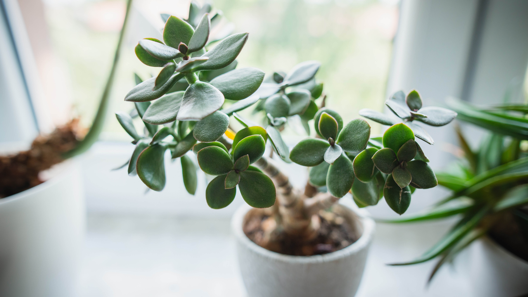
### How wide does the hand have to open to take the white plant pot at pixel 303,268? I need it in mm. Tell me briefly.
Best guess: 108mm.

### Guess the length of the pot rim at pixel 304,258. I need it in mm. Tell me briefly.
Looks like 117mm.

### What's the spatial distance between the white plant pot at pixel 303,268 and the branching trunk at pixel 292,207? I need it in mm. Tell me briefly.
Estimated: 53mm.

